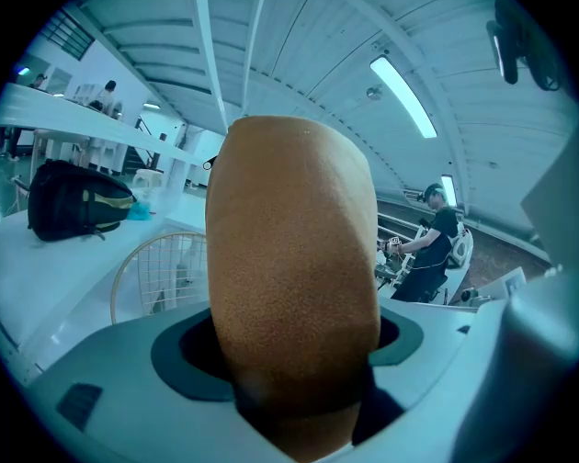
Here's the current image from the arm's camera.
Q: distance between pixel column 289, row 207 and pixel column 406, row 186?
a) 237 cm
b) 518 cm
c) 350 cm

b) 518 cm

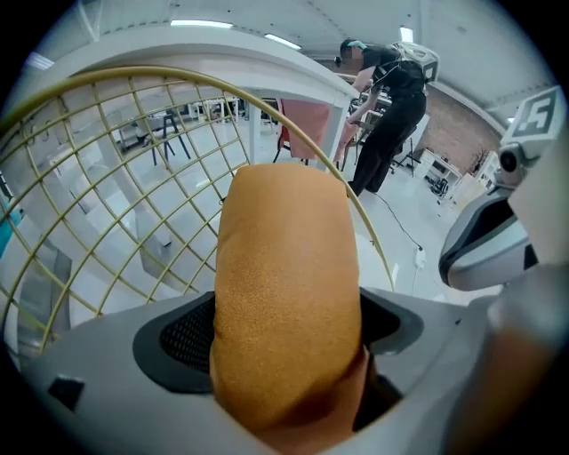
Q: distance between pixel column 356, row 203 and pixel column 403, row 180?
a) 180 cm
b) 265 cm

b) 265 cm

